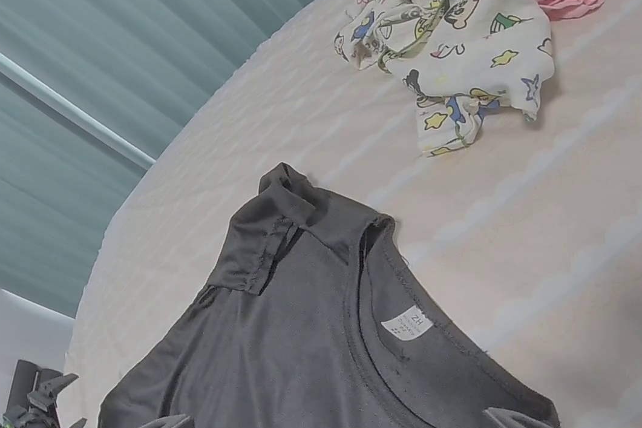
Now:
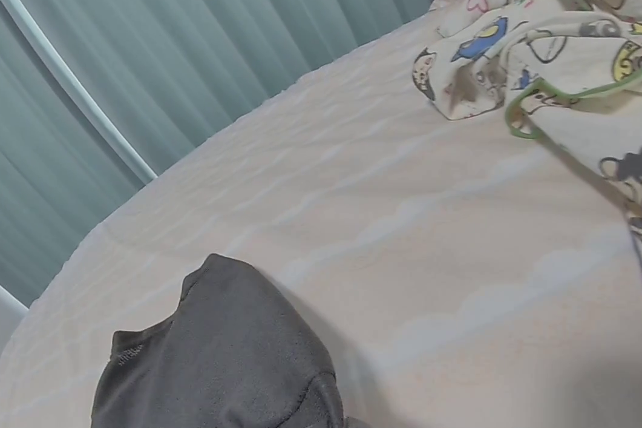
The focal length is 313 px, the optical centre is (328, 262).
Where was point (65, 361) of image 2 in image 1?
[159, 277]
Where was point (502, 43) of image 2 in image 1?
[372, 28]
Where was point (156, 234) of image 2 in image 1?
[194, 185]
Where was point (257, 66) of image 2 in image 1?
[217, 41]
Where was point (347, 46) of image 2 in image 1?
[290, 7]
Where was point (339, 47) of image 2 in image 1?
[284, 9]
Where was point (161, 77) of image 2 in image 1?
[135, 73]
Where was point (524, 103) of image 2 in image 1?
[383, 58]
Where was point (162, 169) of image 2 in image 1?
[159, 151]
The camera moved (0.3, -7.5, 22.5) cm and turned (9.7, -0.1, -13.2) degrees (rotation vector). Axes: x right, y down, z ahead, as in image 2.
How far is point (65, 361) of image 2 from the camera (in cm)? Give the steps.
Same point in image 1: (159, 277)
Lens distortion: too large to triangulate
Depth by eye ≈ 30.1 cm
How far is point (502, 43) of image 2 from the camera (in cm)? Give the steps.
Same point in image 1: (372, 28)
Lens distortion: too large to triangulate
Depth by eye ≈ 16.3 cm
